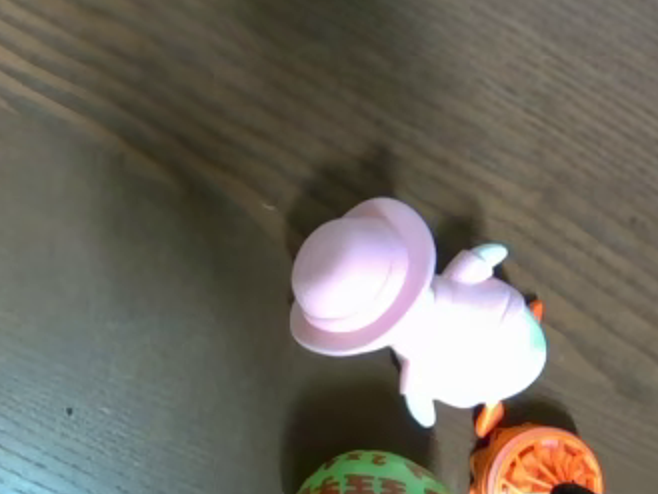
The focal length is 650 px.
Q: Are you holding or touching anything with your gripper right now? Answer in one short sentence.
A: No, I don't see anything being held or touched by my gripper.
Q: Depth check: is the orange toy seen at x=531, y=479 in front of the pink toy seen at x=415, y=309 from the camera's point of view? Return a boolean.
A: false
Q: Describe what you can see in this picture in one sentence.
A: A pink toy figure wearing a brimmed hat lies on a dark wood-grain surface, with a round orange object and a green object with reddish-brown markings partly visible at the bottom edge.
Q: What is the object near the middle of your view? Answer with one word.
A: Toy
